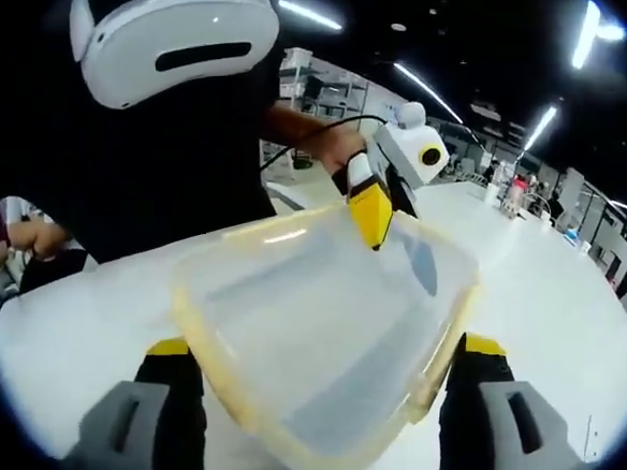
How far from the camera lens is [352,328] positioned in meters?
0.177

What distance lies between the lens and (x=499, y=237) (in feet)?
1.473

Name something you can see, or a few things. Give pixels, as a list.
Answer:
- white headset [179, 31]

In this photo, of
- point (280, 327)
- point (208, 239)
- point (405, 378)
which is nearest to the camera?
point (405, 378)

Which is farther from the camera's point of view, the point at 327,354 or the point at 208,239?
the point at 208,239

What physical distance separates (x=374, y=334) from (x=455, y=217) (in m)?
0.482

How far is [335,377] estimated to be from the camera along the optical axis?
13.7 centimetres

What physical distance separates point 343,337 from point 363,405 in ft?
0.199

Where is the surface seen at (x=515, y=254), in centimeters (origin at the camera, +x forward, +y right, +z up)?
(37.7, 48.2, -4.6)

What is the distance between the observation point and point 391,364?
14.8 cm

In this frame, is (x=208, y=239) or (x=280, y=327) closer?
(x=280, y=327)

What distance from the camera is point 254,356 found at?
14.3cm

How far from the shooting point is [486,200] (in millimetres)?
874

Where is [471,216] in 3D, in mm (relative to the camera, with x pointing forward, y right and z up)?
(553, 470, 58)

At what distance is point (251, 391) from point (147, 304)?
0.124 meters

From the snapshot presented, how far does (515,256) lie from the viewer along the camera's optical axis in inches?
14.46

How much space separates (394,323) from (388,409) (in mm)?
84

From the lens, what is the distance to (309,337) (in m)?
0.165
